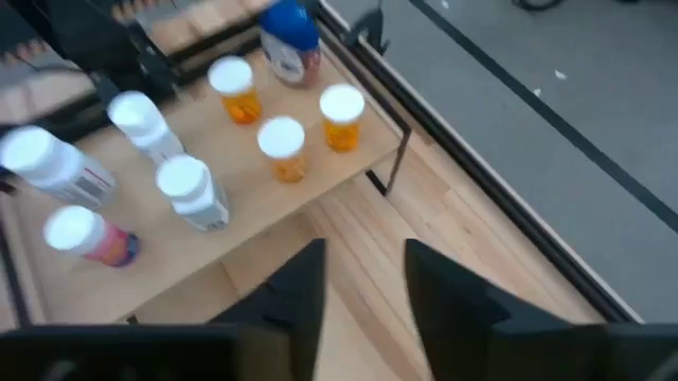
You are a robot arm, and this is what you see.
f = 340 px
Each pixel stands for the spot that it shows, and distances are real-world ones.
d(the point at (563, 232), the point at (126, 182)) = 153.2 cm
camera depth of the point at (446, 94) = 167.1 cm
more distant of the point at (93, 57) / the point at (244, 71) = the point at (93, 57)
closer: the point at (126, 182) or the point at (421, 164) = the point at (126, 182)
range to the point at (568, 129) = 158.1 cm
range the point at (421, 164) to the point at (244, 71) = 31.6 cm
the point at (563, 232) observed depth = 137.6 cm
